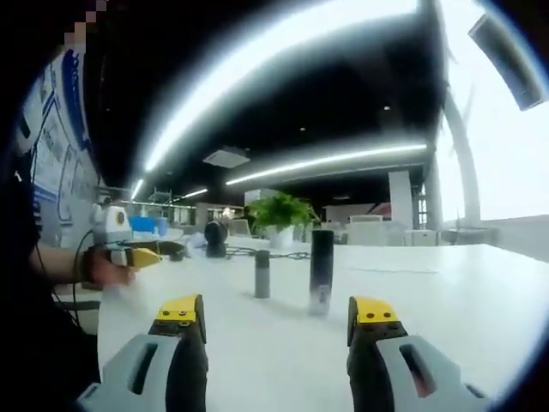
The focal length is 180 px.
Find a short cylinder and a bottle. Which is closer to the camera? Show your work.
Short cylinder: pixel (262, 274), depth ≈ 30.3 cm
Bottle: pixel (322, 270), depth ≈ 23.1 cm
Depths: 23.1 < 30.3
Closer to the camera: bottle
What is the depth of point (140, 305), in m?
0.179
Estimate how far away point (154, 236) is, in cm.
112.0
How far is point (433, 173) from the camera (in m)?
3.150
